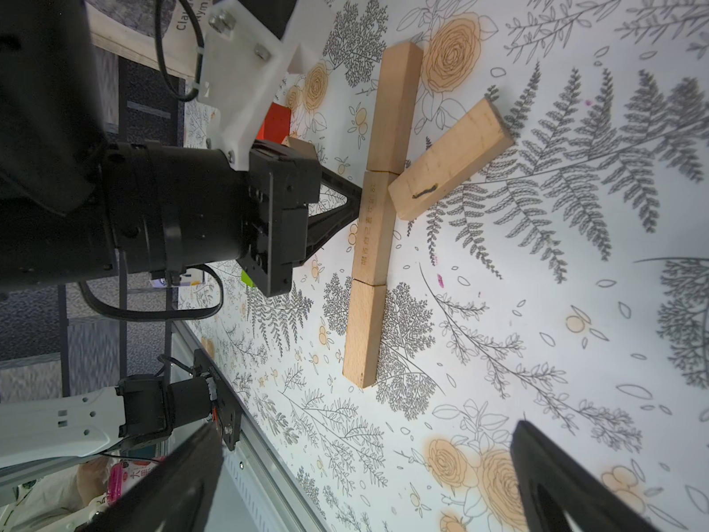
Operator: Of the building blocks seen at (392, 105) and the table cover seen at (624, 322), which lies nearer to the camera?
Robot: table cover
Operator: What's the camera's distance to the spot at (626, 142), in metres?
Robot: 0.123
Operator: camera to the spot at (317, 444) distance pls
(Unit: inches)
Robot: 11.7
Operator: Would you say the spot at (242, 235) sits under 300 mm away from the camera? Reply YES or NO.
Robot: YES
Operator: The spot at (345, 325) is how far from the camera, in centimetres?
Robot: 26.1
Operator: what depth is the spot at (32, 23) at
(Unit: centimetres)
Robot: 8.0
